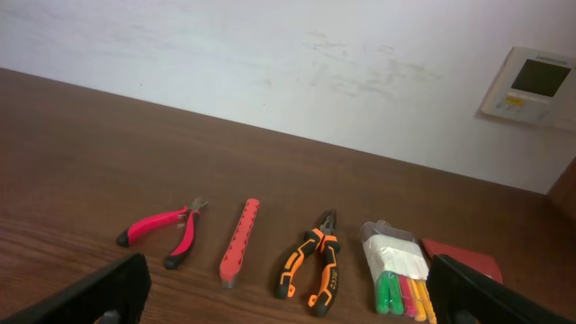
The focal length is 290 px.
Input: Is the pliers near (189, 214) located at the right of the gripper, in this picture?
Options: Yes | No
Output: No
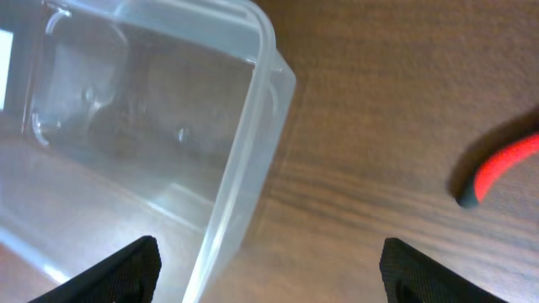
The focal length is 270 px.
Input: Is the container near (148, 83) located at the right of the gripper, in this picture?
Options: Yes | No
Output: No
